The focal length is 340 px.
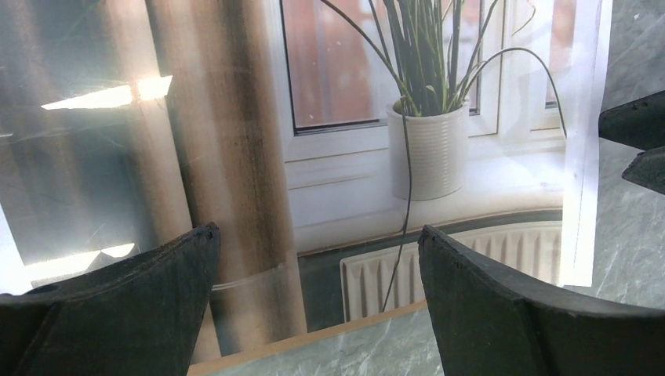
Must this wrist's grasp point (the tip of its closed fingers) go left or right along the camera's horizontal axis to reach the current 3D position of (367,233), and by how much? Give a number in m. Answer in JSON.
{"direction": "right", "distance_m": 0.025}

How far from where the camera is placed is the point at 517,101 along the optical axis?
0.18 m

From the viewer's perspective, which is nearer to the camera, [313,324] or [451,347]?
[451,347]

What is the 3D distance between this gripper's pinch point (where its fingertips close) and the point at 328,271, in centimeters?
3.5

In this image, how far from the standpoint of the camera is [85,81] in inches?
4.86

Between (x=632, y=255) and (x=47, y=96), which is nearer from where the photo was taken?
(x=47, y=96)

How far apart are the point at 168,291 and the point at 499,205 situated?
0.585ft

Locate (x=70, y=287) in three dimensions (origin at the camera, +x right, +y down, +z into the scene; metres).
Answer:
(-0.060, 0.022, 0.078)

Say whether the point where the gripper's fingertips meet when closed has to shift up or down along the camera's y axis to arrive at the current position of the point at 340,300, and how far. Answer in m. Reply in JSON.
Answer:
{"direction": "down", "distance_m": 0.042}

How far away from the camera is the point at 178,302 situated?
0.358 ft

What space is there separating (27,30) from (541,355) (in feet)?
0.57

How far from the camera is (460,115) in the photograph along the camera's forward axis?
0.573 feet

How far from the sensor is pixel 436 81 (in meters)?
0.17

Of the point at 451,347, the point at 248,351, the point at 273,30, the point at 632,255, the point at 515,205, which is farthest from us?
the point at 632,255

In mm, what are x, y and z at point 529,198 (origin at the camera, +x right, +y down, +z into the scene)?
(120, 5, 203)

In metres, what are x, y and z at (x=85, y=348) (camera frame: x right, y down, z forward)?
(-0.051, 0.033, 0.069)

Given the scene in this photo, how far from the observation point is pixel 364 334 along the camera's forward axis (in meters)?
0.20

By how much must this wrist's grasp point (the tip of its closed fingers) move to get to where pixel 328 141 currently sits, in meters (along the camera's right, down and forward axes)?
(0.005, -0.040, 0.009)

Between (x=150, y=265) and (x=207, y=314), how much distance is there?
0.253 ft

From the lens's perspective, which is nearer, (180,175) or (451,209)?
(180,175)

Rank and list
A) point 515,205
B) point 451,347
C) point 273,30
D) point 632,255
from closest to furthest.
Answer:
point 451,347
point 273,30
point 515,205
point 632,255

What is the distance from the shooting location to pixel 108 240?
0.457ft

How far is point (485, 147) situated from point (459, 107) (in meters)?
0.03

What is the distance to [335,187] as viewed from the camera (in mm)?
164

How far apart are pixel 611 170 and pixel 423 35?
0.18m

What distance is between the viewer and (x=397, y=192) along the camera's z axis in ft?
0.58

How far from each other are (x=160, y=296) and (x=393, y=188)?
116 mm
